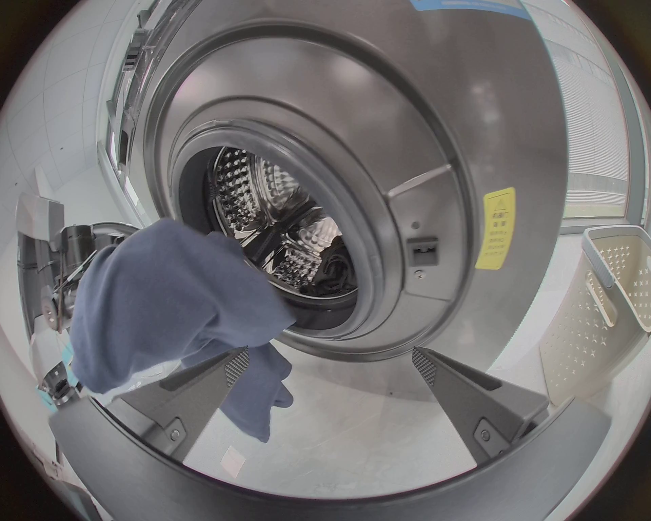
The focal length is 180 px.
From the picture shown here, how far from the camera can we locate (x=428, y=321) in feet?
0.499

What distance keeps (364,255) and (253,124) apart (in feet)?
0.412

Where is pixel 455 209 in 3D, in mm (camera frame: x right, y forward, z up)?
(74, 85, 29)

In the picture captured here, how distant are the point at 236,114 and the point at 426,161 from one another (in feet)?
0.437

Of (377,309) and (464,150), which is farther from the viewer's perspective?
(377,309)

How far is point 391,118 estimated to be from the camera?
72 millimetres

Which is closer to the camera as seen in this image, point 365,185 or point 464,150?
point 464,150

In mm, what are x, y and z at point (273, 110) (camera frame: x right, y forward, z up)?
(-34, 90, 97)

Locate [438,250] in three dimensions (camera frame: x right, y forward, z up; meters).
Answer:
(0.075, 0.107, 0.007)

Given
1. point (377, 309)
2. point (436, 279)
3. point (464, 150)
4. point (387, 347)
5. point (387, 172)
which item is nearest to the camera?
point (464, 150)

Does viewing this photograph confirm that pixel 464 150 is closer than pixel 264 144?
Yes

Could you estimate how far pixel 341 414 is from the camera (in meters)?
0.388

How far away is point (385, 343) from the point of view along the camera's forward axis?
0.211 m

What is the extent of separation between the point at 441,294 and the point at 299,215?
444mm

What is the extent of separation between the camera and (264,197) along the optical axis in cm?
52.1

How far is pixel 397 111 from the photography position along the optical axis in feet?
0.223

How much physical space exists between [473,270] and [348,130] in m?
0.120

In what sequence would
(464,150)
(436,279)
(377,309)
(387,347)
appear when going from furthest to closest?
(387,347)
(377,309)
(436,279)
(464,150)

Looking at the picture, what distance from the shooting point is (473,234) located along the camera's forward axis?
0.283 feet

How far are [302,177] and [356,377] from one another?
0.430 m

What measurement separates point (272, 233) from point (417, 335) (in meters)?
0.474

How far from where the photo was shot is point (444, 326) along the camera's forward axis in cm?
14.4

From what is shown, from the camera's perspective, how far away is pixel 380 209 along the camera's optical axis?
11.0 cm
